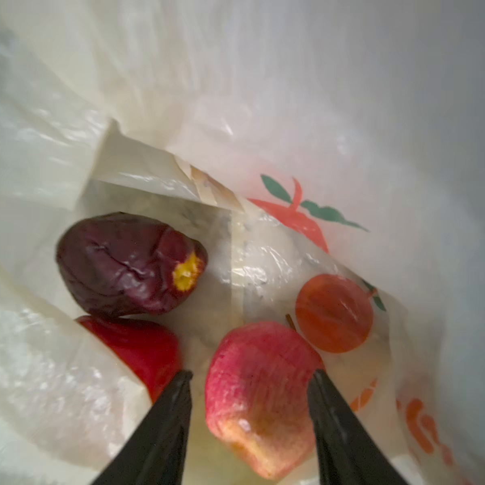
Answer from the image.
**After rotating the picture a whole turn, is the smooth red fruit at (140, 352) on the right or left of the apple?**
left

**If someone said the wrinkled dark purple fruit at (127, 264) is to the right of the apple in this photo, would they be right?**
no

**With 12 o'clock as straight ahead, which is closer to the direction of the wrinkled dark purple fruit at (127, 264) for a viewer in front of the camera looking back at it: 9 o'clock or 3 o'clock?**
3 o'clock

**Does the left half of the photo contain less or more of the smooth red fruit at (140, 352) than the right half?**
more

